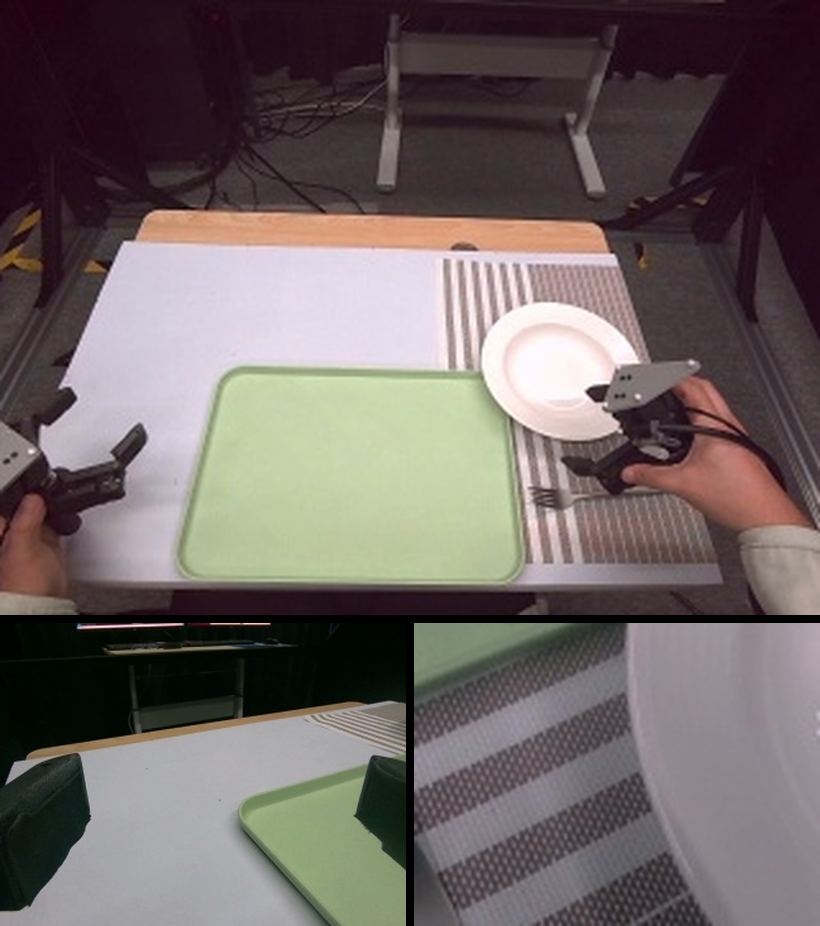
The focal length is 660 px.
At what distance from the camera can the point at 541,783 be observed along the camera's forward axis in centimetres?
18.0

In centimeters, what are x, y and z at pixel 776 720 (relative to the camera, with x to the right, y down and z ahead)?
(4.4, -1.5, 18.1)

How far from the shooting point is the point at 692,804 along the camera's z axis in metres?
0.152

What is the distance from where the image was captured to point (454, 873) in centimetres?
17.0

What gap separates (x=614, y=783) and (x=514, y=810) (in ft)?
0.093

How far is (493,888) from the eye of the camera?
17.1 cm

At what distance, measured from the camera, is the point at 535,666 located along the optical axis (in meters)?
0.189

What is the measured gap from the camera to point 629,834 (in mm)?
179

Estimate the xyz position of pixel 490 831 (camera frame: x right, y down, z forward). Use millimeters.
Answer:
(-33, 15, 175)

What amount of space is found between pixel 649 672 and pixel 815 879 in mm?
62

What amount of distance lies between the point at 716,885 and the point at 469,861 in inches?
2.55

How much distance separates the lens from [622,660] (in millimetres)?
193

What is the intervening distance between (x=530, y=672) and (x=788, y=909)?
9.5 centimetres

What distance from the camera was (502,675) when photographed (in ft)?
0.615

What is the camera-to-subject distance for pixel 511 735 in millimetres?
183

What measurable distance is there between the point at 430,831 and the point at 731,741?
81 mm

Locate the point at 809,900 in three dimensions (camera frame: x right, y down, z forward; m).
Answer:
(0.043, 0.028, 0.154)
